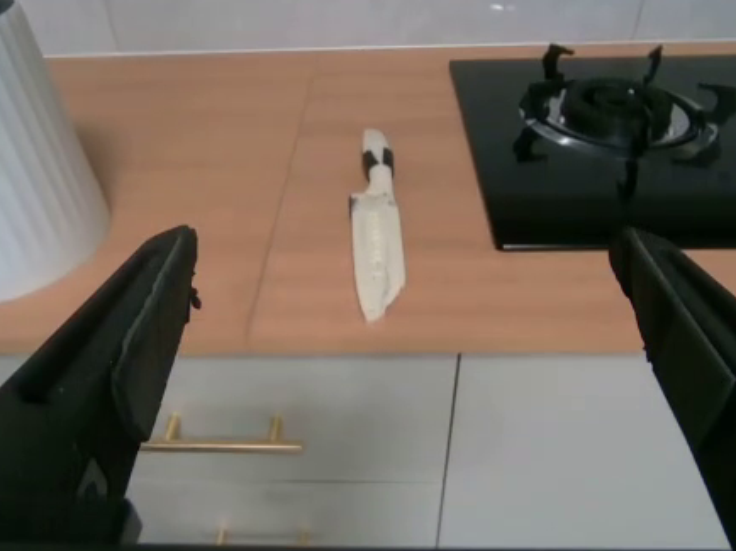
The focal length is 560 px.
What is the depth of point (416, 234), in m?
0.504
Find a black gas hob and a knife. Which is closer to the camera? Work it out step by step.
Black gas hob: pixel (708, 187), depth ≈ 55.2 cm
Knife: pixel (377, 246), depth ≈ 47.1 cm
Depths: 47.1 < 55.2
Closer: knife
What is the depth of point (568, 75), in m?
0.744
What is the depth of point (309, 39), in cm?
86.4
